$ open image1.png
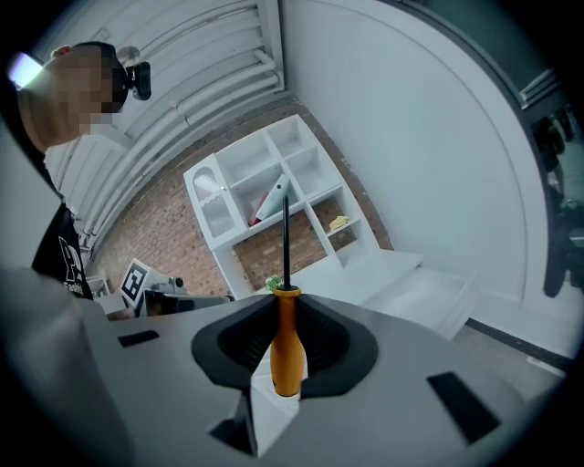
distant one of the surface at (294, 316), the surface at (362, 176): the surface at (362, 176)
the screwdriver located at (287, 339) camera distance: 9.9 cm
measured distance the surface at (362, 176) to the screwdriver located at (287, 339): 132.9 cm
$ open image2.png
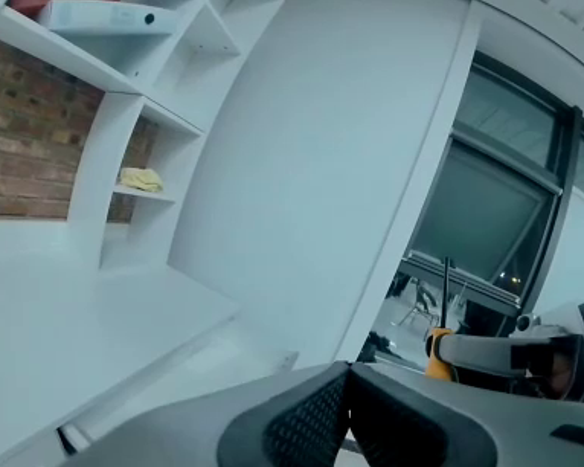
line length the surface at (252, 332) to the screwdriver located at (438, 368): 69.0 cm
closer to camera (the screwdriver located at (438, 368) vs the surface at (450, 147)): the screwdriver located at (438, 368)
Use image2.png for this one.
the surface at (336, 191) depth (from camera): 98.3 cm
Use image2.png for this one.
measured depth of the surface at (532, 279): 90.0 cm
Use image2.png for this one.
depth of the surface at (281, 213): 104.4 cm
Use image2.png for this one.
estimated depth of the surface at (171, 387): 48.6 cm
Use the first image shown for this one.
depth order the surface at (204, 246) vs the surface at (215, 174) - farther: the surface at (204, 246)
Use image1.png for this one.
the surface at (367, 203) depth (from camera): 116.0 cm
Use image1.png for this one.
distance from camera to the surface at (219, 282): 115.7 cm
